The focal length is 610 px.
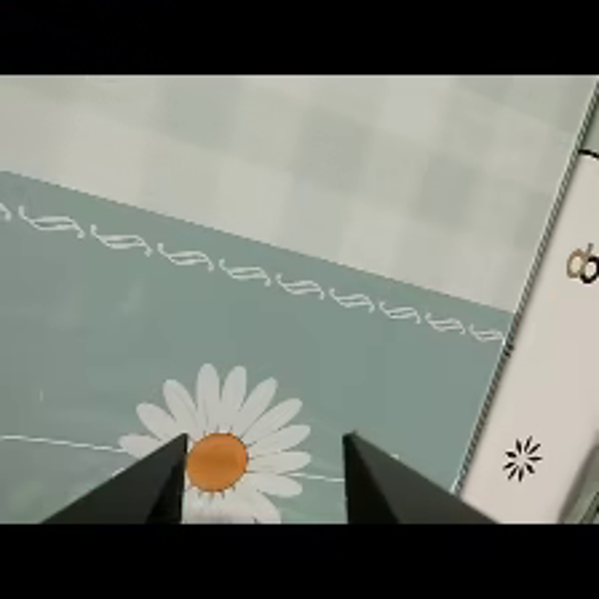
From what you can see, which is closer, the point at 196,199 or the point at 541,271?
the point at 196,199

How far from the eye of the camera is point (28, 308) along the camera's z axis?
0.320 m

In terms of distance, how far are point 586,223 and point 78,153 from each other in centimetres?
33.8

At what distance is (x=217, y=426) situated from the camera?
373 mm

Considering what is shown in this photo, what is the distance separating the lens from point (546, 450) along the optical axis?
0.472m

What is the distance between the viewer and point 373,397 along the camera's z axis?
1.334 ft

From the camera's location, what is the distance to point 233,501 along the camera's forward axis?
1.274ft

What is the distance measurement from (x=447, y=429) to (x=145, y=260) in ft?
0.802

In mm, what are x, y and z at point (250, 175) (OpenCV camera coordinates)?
(-6, -89, 343)

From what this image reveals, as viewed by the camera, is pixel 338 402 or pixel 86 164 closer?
pixel 86 164

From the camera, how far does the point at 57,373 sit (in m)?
0.333

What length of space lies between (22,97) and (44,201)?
49 mm

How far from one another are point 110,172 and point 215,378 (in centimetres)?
13.0

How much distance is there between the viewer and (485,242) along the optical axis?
1.329ft

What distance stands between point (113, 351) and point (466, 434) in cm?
25.9

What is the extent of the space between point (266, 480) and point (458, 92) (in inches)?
10.53

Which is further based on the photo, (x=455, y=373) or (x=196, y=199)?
(x=455, y=373)

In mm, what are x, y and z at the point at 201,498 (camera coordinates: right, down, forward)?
(-36, 103, 380)

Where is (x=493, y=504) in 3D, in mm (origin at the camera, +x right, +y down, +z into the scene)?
(177, 130, 467)

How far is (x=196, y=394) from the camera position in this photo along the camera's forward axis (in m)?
0.363

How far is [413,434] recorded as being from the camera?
0.425m
